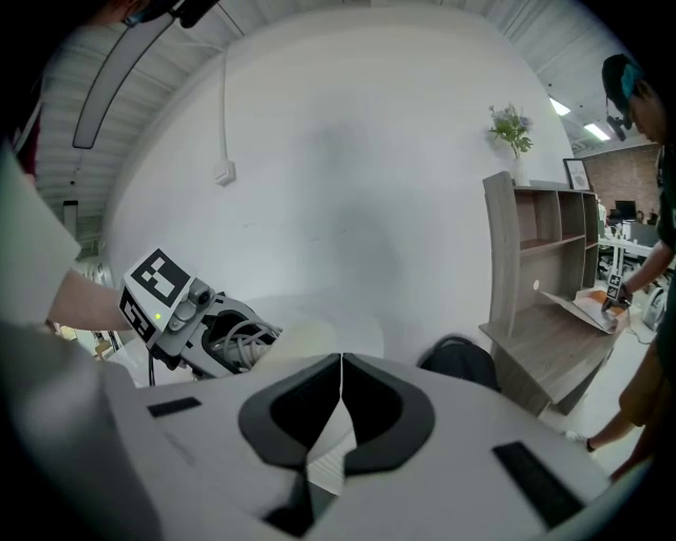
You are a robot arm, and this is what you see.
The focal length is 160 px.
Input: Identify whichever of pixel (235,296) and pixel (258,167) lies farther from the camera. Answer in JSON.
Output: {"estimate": "pixel (235,296)"}
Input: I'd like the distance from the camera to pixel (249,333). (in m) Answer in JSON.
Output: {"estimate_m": 0.210}
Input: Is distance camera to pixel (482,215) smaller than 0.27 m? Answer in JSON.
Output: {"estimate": false}
